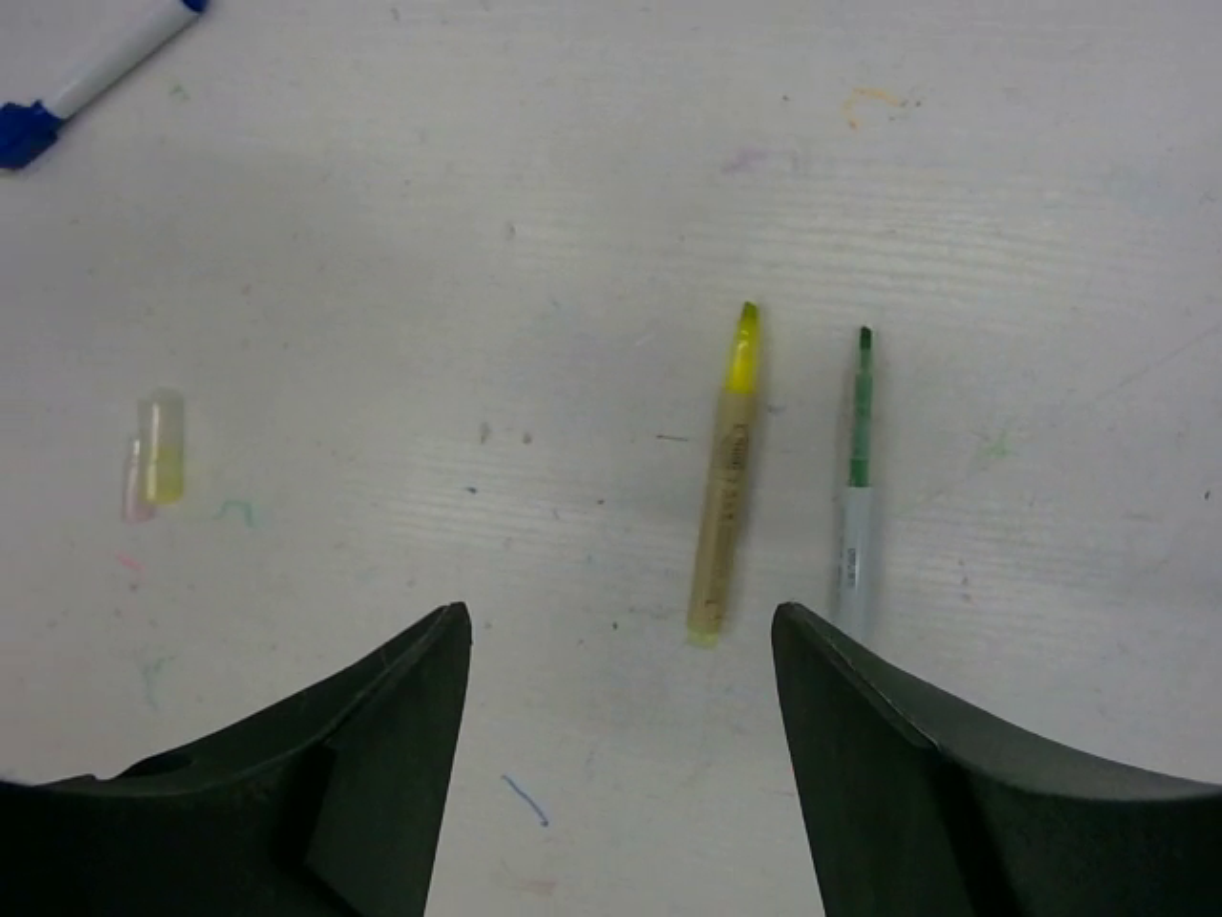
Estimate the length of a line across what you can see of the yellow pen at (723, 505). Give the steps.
True size ≈ 10.7 cm
Endpoints: (703, 644), (753, 304)
Apparent size = √((753 − 703)² + (644 − 304)²) = 344 px
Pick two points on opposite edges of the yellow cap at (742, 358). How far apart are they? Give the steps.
True size ≈ 2.6 cm
Endpoints: (739, 392), (748, 303)
Apparent size = √((748 − 739)² + (392 − 303)²) = 89 px
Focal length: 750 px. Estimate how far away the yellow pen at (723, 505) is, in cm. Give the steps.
Depth = focal length × true size ÷ apparent size = 750 × 10.7 ÷ 344 = 23.3 cm
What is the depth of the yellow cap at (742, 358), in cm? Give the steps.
Depth = focal length × true size ÷ apparent size = 750 × 2.6 ÷ 89 = 21.9 cm
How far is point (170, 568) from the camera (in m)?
0.294
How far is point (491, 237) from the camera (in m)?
0.236
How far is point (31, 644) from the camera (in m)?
0.321
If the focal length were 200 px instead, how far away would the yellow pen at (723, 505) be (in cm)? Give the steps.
Depth = focal length × true size ÷ apparent size = 200 × 10.7 ÷ 344 = 6.2 cm
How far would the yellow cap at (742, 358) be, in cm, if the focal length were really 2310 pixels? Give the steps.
Depth = focal length × true size ÷ apparent size = 2310 × 2.6 ÷ 89 = 67.5 cm
